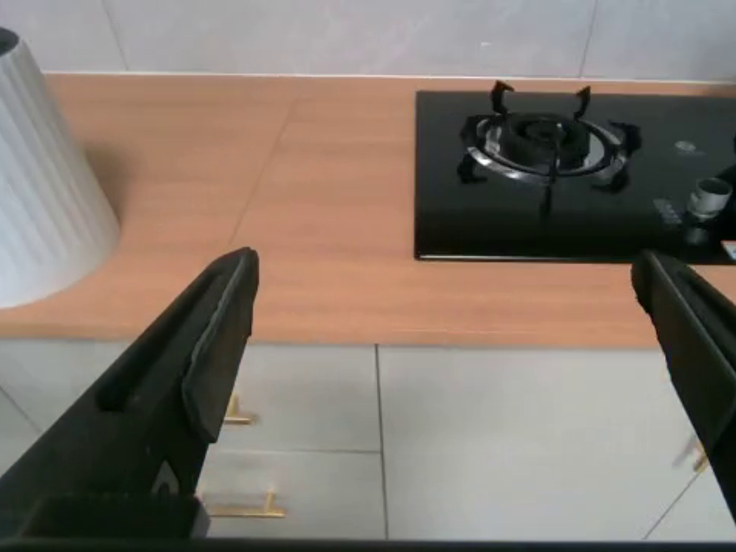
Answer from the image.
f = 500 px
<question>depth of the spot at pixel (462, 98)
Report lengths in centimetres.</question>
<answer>76.2 cm</answer>
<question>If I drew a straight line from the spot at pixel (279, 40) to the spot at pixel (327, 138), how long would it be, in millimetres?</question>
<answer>329 mm</answer>
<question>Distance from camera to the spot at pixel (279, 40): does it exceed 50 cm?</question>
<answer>yes</answer>
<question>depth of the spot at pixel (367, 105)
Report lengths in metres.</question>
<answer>0.760 m</answer>
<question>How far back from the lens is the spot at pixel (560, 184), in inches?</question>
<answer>23.4 in</answer>
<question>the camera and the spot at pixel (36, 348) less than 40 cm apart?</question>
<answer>no</answer>
